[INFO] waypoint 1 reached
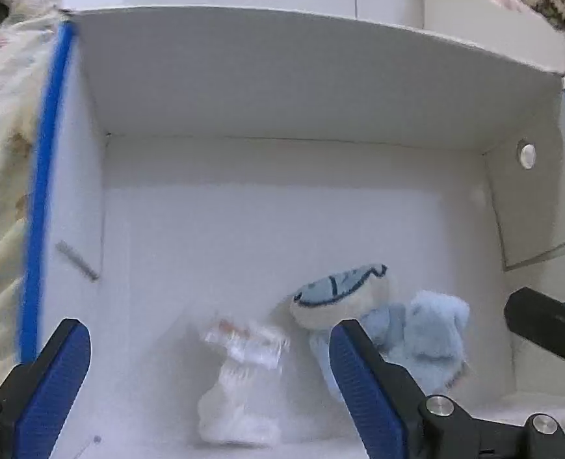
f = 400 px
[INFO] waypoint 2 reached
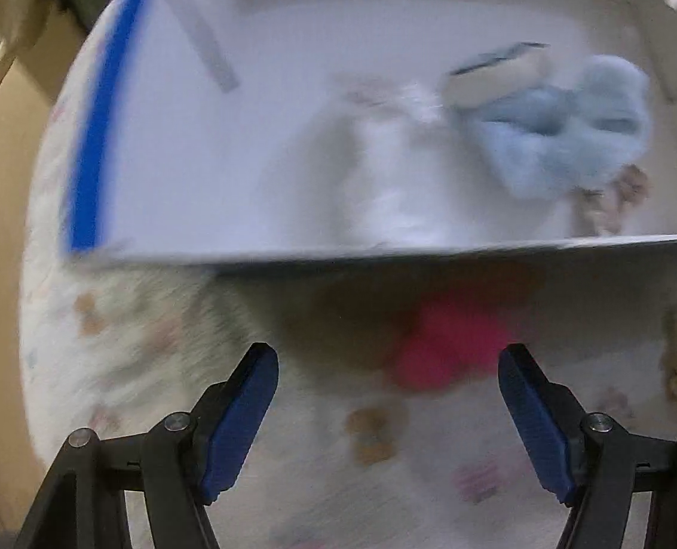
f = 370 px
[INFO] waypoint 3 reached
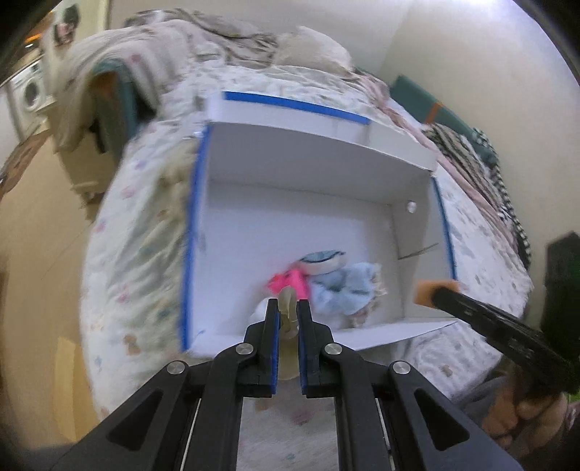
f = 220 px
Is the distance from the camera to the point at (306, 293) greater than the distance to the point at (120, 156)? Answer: No
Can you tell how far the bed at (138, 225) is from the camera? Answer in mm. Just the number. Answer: 280
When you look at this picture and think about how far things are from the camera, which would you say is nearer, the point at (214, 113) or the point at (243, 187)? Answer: point at (214, 113)
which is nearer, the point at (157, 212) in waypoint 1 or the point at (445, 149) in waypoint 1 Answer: point at (157, 212) in waypoint 1
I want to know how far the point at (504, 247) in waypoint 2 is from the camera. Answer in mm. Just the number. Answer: 70
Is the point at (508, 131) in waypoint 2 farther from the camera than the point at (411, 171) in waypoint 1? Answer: No
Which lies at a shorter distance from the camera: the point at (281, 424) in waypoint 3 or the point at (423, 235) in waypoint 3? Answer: point at (281, 424) in waypoint 3
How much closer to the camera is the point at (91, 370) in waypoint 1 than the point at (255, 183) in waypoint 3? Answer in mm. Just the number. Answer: 105
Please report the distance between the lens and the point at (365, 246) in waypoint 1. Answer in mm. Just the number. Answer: 286
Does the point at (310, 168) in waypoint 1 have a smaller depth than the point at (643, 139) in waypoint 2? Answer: No
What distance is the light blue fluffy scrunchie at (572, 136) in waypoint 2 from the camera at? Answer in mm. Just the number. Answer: 140
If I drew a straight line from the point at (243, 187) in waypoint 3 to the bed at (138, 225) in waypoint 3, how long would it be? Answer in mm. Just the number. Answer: 172
